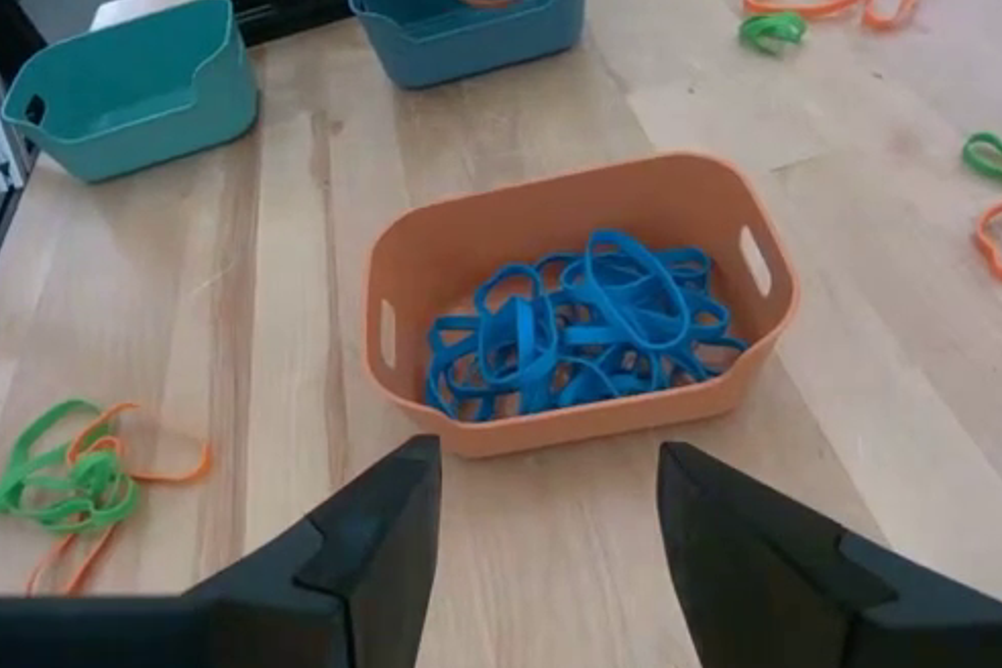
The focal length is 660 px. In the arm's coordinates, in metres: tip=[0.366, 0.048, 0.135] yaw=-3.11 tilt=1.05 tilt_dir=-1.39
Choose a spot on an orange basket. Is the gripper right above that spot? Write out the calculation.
Orange basket: at (679, 200)
Going straight down, the gripper lands at: (632, 666)
Error right in the picture ~ 0.044 m
Error up in the picture ~ 0.173 m
Picture right, in the arm's axes = (cos(yaw), sin(yaw)) = (cos(-3.11), sin(-3.11)) = (-1.000, -0.032)
Picture up, in the arm's axes = (-sin(yaw), cos(yaw)) = (0.032, -1.000)
Move = error right * picture right + error up * picture up = 0.044 * (-1.000, -0.032) + 0.173 * (0.032, -1.000) = (-0.038, -0.174) m
New position = tip + move = (0.366, 0.048) + (-0.038, -0.174) = (0.328, -0.126) m
Distance to move = sqrt((-0.038)**2 + (-0.174)**2) = 0.178 m
Lined up (within 0.02 m)? 0.178 >= 0.02, so no
